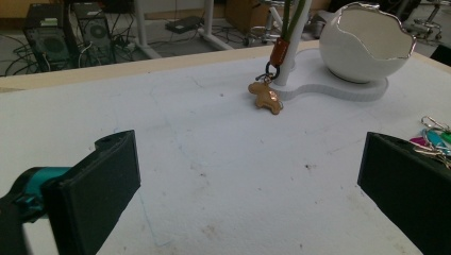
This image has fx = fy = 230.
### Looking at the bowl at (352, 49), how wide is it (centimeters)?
Somewhere near 13.9 centimeters.

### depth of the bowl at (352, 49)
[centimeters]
Roughly 33.4 centimeters from the viewpoint.

